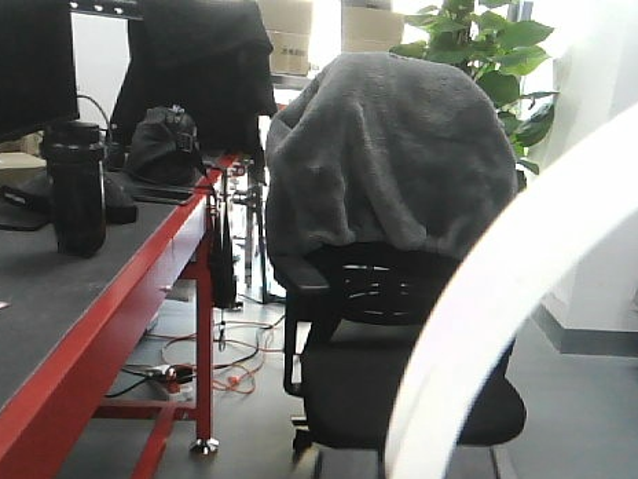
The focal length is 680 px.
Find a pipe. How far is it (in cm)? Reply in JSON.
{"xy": [443, 373], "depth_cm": 8.5}
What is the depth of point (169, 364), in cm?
235.0
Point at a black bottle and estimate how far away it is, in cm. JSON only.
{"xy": [77, 186], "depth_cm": 106.2}
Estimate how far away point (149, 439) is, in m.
1.729
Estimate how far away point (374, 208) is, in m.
1.684
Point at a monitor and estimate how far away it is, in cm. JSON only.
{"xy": [17, 70], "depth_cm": 120.6}
